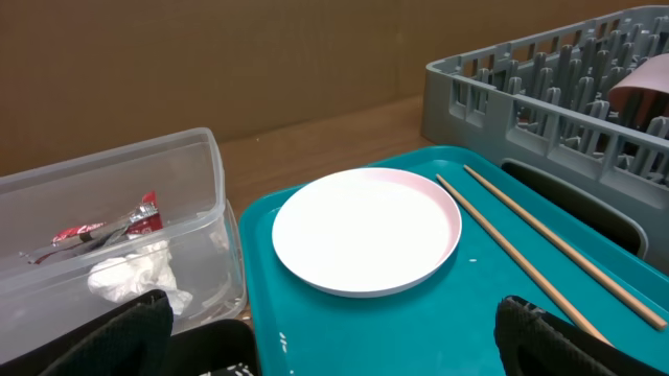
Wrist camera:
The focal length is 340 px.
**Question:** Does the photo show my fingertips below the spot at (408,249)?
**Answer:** yes

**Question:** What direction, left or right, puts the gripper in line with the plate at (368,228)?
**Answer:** right

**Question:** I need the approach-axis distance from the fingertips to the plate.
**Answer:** roughly 22.3 cm

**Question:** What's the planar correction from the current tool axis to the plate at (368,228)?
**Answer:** 3.4 cm right / 11.6 cm down

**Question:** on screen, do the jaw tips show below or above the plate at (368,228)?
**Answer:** below

